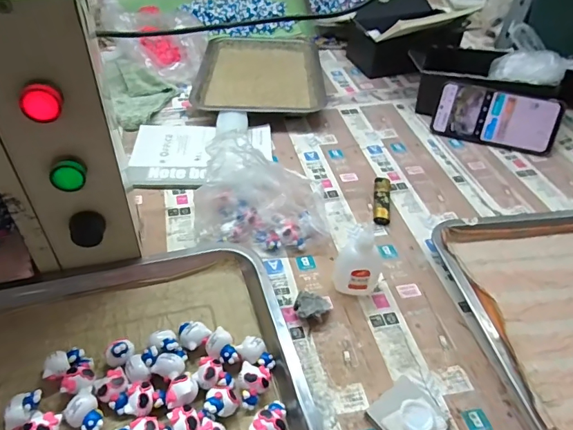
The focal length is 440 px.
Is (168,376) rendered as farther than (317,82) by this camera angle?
No

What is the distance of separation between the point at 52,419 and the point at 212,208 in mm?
256

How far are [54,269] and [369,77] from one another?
60.4 centimetres

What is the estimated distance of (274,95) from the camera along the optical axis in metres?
0.70

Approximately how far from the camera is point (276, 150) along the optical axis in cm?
62.8

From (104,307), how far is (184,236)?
0.12 meters

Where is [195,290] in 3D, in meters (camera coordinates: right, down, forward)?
(-0.095, 0.077, 0.446)

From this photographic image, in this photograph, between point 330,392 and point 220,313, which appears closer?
point 330,392

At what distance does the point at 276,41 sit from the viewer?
34.14 inches

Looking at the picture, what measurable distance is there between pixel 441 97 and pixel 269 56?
1.104 feet

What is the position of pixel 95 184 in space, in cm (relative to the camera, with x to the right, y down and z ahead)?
(-16.8, -2.7, 37.4)

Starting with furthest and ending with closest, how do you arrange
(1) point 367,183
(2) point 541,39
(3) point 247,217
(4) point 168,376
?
(2) point 541,39
(1) point 367,183
(3) point 247,217
(4) point 168,376

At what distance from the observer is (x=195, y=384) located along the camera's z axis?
35.2 cm

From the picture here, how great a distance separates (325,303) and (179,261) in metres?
0.16

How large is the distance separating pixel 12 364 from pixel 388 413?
323 millimetres

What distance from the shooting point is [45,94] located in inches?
11.72

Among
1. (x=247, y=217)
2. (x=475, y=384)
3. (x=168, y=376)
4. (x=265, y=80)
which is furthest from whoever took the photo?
(x=265, y=80)

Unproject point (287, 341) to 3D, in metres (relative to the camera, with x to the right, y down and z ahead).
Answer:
(0.000, 0.111, 0.387)

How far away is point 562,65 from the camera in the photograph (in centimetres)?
60.7

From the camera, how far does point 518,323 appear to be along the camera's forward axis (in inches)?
17.74

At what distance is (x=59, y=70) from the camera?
0.987ft

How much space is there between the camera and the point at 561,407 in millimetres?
384

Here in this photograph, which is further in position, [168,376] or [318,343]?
[318,343]
